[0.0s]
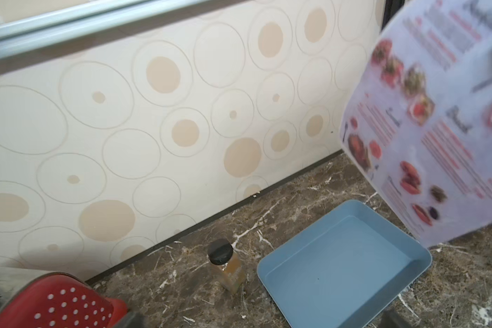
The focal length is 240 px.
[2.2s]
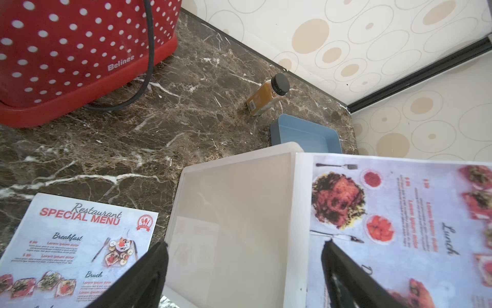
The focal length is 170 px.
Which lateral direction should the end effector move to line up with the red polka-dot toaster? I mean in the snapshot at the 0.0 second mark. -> Left
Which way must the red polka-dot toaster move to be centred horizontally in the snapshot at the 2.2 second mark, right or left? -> Right
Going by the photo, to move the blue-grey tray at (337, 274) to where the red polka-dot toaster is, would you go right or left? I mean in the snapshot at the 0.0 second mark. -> Left
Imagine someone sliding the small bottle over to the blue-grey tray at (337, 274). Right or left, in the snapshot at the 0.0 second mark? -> Right
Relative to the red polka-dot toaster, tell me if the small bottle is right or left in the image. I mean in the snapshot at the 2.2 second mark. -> Right
